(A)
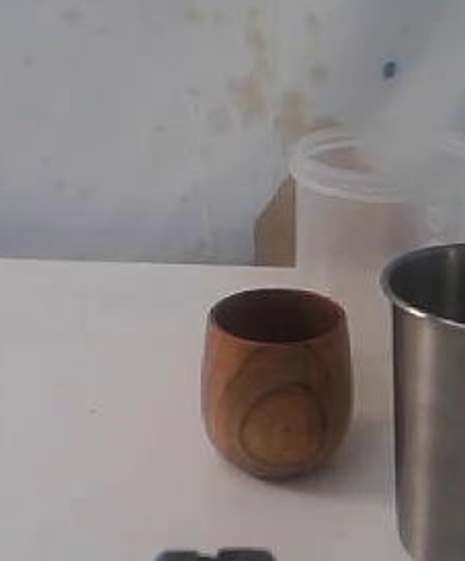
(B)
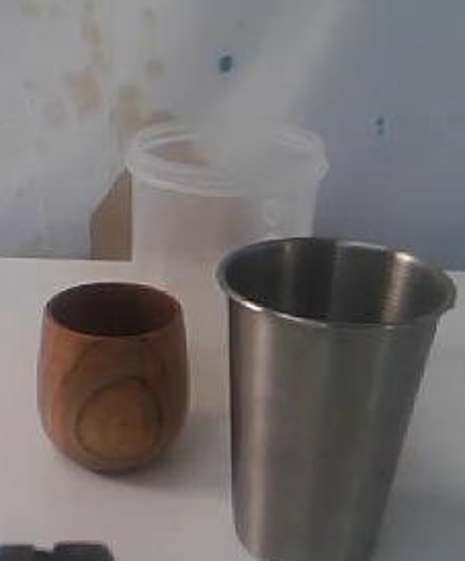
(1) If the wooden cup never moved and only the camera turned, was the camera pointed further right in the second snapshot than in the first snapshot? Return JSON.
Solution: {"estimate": "yes"}
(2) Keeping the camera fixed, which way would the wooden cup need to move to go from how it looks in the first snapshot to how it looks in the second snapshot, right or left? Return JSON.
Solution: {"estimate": "left"}
